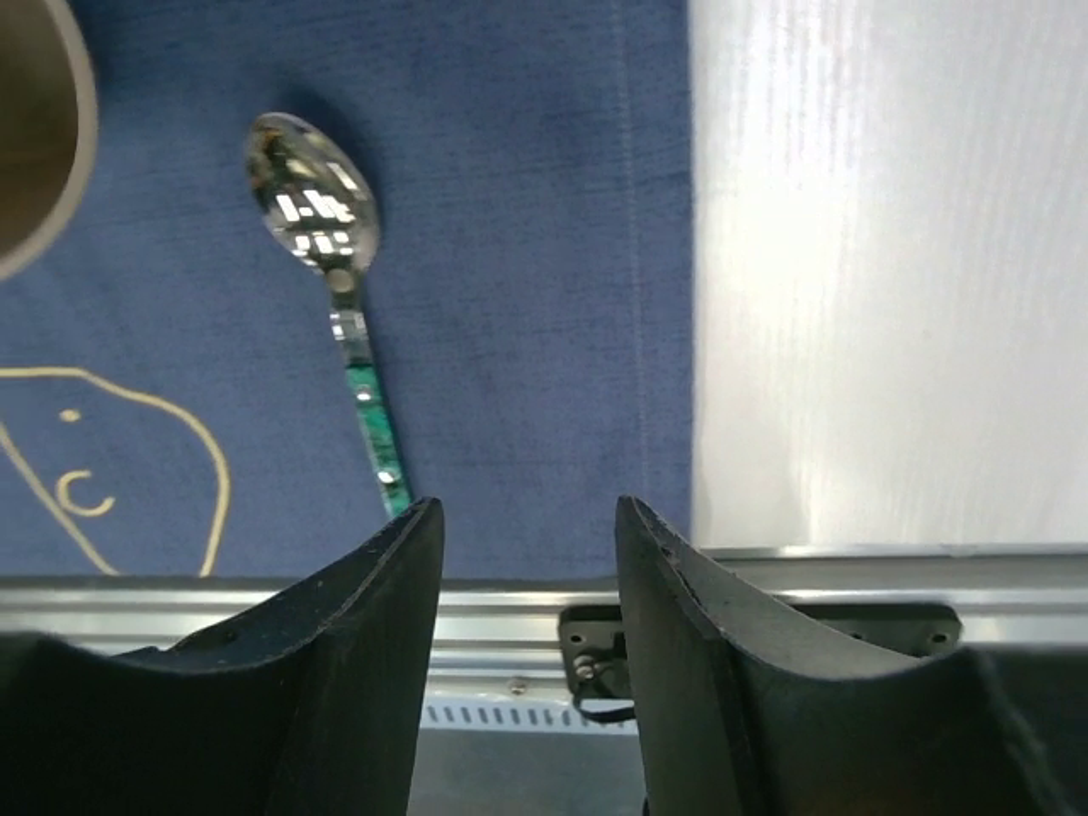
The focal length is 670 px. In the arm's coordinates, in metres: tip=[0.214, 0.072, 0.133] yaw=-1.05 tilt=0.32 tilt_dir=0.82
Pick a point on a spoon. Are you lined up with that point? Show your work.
Spoon: at (318, 208)
Where the gripper would land: (562, 296)
Gap right in the picture ≈ -0.082 m
Gap up in the picture ≈ 0.034 m
Picture right, in the arm's axes = (cos(yaw), sin(yaw)) = (cos(-1.05), sin(-1.05)) = (0.498, -0.867)
Picture up, in the arm's axes = (-sin(yaw), cos(yaw)) = (0.867, 0.498)
Move = gap right · picture right + gap up · picture up = -0.082 · (0.498, -0.867) + 0.034 · (0.867, 0.498) = (-0.011, 0.088) m
Target = tip + move = (0.214, 0.072) + (-0.011, 0.088) = (0.203, 0.160) m
Length of the move = √((-0.011)² + 0.088²) = 0.089 m
Lined up (within 0.02 m)? 0.089 ≥ 0.02, so no
